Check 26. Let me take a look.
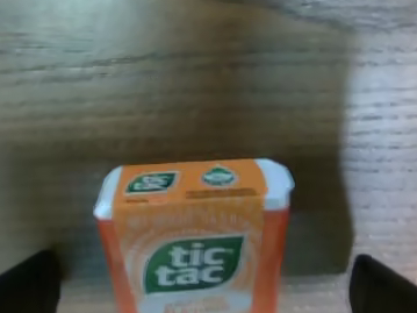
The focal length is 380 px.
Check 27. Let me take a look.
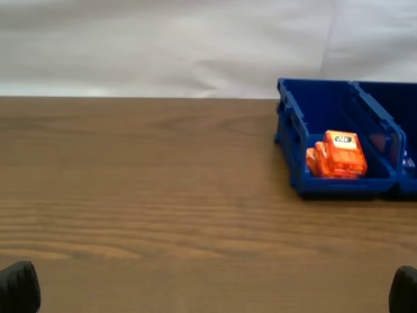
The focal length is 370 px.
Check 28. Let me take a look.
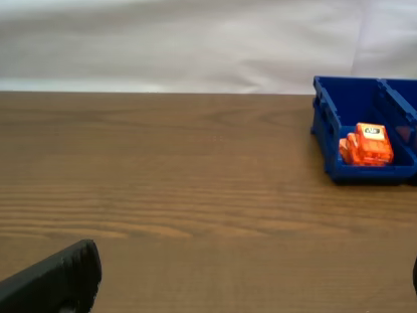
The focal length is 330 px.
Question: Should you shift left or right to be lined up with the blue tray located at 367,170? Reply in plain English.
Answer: I'd say right.

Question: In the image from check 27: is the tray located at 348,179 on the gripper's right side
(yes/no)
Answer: Yes

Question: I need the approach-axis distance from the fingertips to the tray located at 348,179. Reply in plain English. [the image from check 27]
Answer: 25.8 centimeters from the fingertips.

